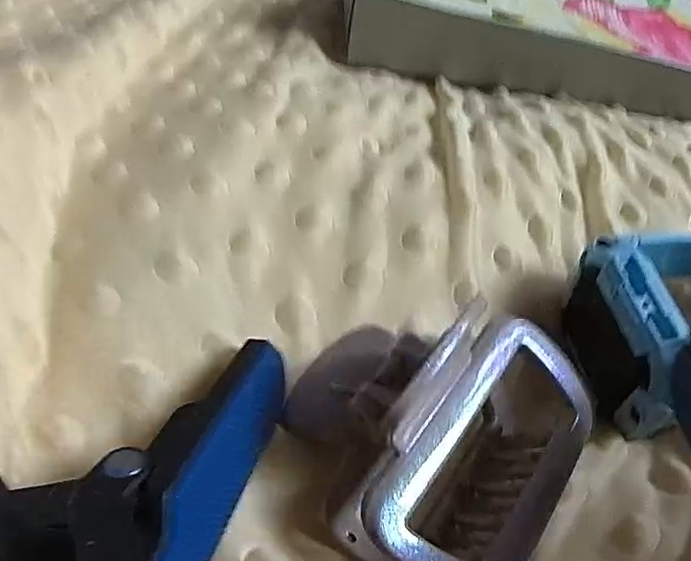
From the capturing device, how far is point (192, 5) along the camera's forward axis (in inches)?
9.67

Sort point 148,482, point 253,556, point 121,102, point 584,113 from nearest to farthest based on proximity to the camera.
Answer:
point 148,482 < point 253,556 < point 121,102 < point 584,113

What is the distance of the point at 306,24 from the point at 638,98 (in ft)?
0.548

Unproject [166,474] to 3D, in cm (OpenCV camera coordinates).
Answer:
(-2.9, 3.0, 8.1)

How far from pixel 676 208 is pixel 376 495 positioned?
16.3cm

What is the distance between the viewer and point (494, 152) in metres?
0.192

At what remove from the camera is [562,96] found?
0.233 metres

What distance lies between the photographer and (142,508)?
0.250 ft

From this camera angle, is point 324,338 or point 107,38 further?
point 107,38

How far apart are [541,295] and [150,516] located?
0.402 ft

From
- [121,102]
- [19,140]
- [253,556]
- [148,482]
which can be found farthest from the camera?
[121,102]

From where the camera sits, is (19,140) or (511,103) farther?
(511,103)

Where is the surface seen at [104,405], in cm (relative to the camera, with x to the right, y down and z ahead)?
(-5.0, 2.6, 10.7)

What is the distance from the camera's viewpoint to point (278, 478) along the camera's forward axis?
4.47 inches

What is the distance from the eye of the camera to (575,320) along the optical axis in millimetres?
151

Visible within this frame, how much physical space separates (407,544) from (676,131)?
0.733ft

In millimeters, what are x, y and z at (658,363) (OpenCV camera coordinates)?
(73, 22, 119)

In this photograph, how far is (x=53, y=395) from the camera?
10.4cm

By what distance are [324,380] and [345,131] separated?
0.097m

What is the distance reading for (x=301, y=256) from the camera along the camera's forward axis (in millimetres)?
147

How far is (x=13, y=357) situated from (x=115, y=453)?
0.115 ft

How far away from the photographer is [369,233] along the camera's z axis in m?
0.158

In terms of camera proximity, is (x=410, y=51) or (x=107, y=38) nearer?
(x=107, y=38)
